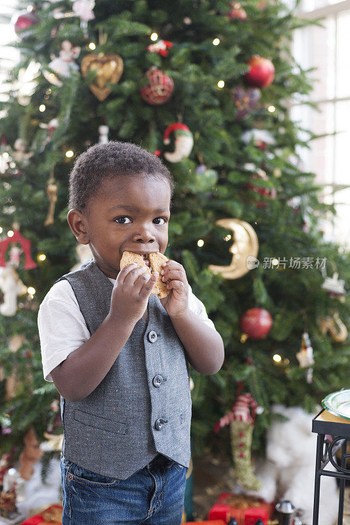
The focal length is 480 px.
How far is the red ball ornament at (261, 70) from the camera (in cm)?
174.9
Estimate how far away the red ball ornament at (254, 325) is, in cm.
164.0
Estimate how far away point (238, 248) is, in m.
1.567
